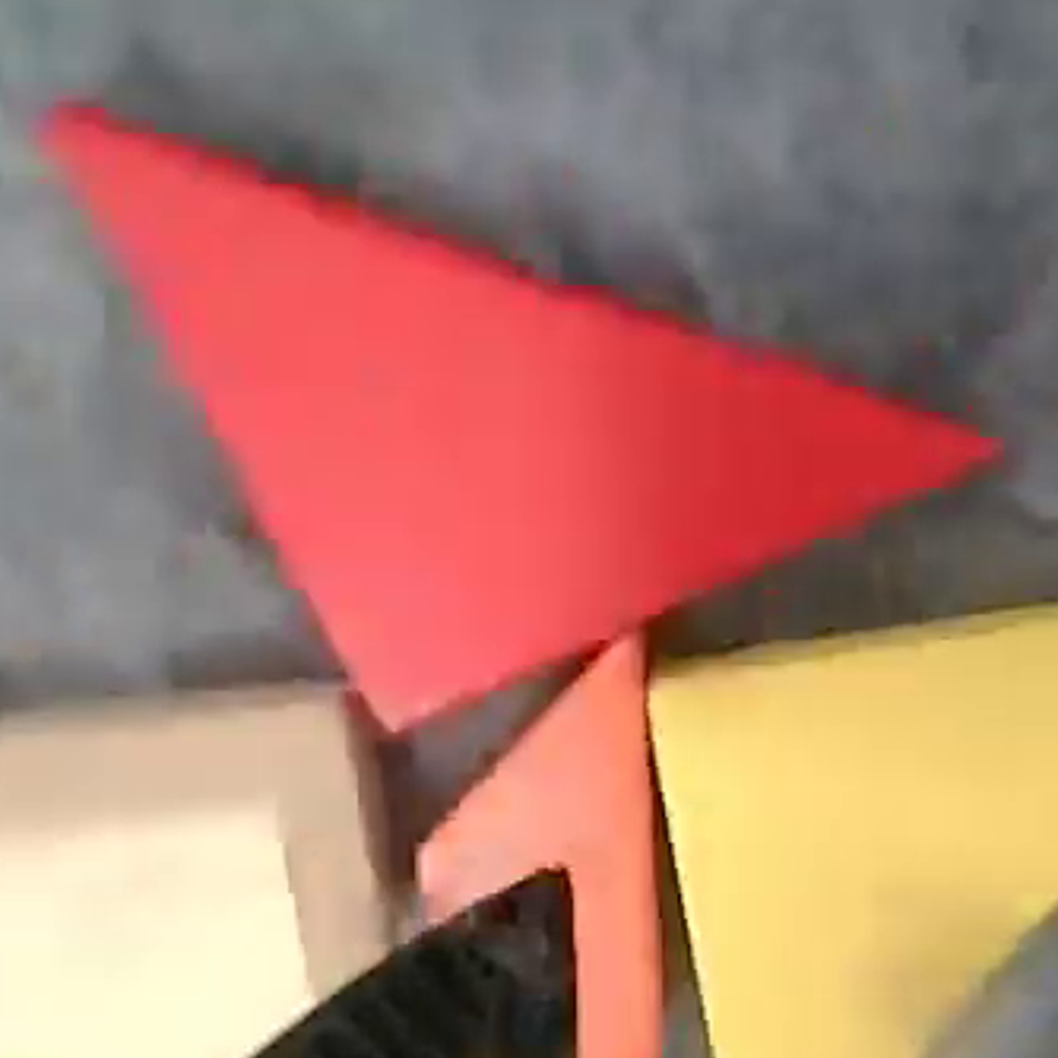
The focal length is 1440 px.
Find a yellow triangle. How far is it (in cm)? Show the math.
Position in the image: (917, 790)
Edge pixels: (744, 653), (1048, 917)
Size in the image = √((1048 - 744)² + (917 - 653)²) = 403 px
Actual size ≈ 4.2 cm
Distance = focal length · actual size / size in the image = 1440 · 4.2 / 403 = 15.0 cm
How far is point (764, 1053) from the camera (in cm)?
15.8
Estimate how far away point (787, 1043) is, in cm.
15.7
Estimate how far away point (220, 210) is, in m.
0.137
